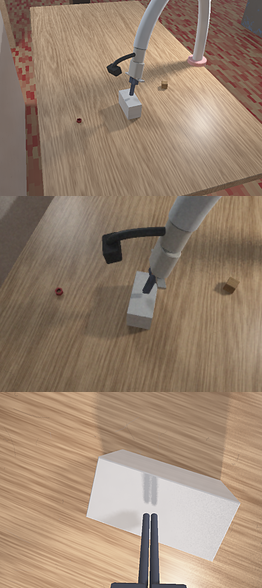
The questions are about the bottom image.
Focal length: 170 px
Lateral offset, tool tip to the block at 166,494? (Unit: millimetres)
12 millimetres right

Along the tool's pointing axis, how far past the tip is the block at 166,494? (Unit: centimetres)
Approximately 1.2 centimetres

